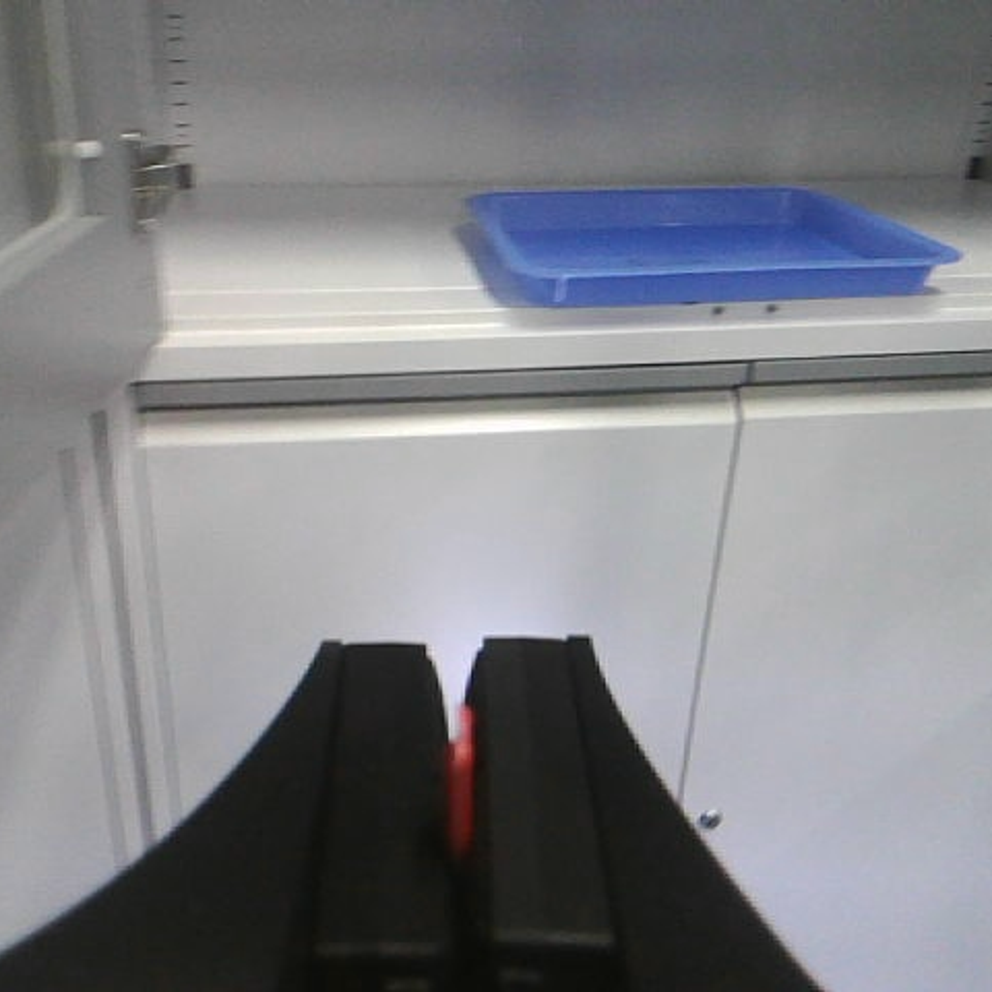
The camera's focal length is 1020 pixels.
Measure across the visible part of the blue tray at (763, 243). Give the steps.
Actual size ≈ 33.3 cm
Endpoints: (491, 250), (934, 240)
Apparent size = √((934 - 491)² + (250 - 240)²) = 443 px
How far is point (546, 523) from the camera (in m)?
0.730
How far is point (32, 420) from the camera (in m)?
0.450
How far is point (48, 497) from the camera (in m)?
0.676
